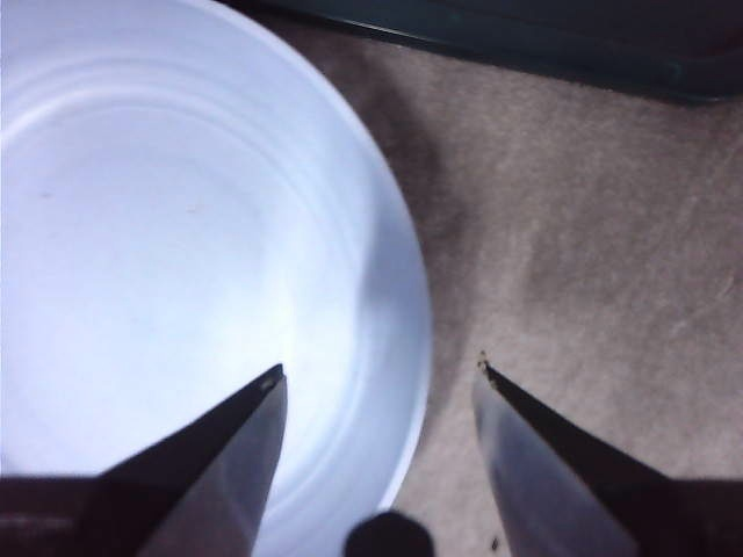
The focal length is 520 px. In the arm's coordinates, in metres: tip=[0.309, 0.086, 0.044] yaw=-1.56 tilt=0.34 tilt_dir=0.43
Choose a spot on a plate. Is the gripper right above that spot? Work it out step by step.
Plate: pixel (207, 225)
Going straight down, the gripper lands at: (389, 361)
Offset right in the picture ≈ -0.059 m
Offset up in the picture ≈ 0.040 m
Picture right, in the arm's axes = (cos(yaw), sin(yaw)) = (cos(-1.56), sin(-1.56)) = (0.011, -1.000)
Picture up, in the arm's axes = (-sin(yaw), cos(yaw)) = (1.000, 0.011)
Move = offset right × picture right + offset up × picture up = -0.059 × (0.011, -1.000) + 0.040 × (1.000, 0.011) = (0.039, 0.059) m
Goal = tip + move = (0.309, 0.086) + (0.039, 0.059) = (0.348, 0.145) m
Distance to move = √(0.039² + 0.059²) = 0.071 m
Lined up (within 0.02 m)? 0.071 ≥ 0.02, so no
